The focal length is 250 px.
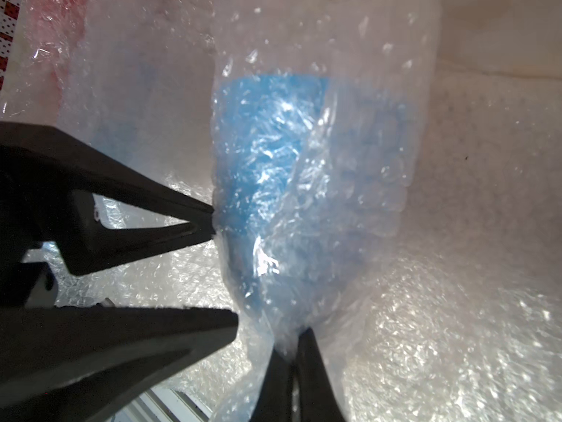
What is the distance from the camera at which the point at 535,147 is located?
0.144 meters

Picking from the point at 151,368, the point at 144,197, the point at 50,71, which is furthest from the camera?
the point at 50,71

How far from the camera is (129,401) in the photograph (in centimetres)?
8.5

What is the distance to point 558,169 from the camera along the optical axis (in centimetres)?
13.9

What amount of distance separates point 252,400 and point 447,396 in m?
0.157

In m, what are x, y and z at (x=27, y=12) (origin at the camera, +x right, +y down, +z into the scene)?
(-0.382, -0.279, 0.389)

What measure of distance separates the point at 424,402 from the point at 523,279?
0.330ft

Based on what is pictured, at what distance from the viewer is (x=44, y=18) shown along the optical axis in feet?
1.212

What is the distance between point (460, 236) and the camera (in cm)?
15.8

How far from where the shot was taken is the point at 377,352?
0.599ft

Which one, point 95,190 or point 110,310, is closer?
point 110,310

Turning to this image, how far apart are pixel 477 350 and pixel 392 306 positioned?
5.4cm

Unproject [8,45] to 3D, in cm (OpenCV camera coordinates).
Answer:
(-43.6, -24.7, 41.5)

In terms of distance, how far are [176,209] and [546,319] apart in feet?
0.709

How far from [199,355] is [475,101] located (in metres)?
0.206

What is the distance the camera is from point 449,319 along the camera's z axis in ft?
0.524

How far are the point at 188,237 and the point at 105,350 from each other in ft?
0.229

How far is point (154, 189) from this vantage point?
0.358ft

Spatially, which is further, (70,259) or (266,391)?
(70,259)

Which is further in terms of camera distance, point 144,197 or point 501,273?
point 501,273

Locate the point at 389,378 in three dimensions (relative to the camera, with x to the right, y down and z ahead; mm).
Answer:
(81, 115, 179)

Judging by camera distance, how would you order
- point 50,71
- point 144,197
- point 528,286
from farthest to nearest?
point 50,71, point 528,286, point 144,197

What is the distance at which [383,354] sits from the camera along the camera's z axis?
180mm
